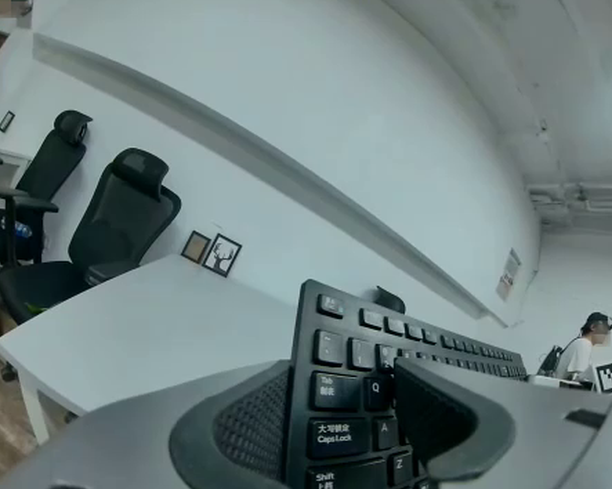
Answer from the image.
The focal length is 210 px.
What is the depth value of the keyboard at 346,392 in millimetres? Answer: Approximately 78 millimeters
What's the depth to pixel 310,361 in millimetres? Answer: Approximately 83 millimeters
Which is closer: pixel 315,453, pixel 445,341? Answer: Pixel 315,453
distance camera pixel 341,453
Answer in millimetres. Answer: Approximately 60 millimeters
